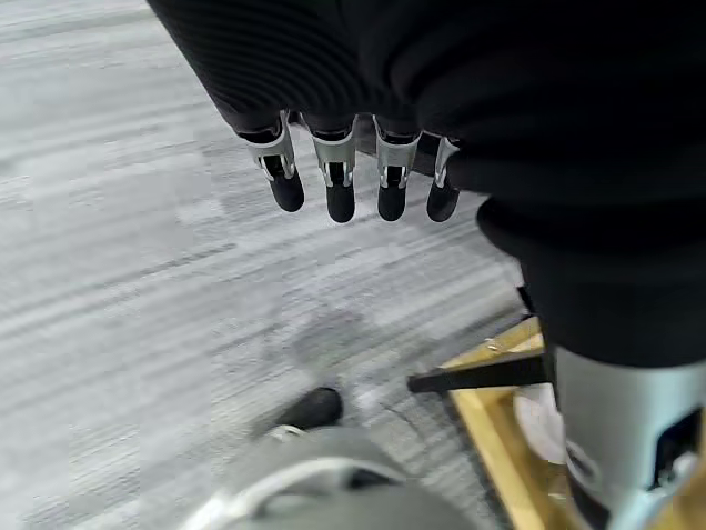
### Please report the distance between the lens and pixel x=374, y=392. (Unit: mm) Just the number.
566

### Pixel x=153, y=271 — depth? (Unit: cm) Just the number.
57.3

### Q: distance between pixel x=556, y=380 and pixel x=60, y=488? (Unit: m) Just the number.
0.634

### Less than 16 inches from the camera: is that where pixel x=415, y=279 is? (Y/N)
N

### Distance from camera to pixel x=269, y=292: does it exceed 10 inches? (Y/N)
Y

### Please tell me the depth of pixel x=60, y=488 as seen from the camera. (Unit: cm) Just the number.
45.2

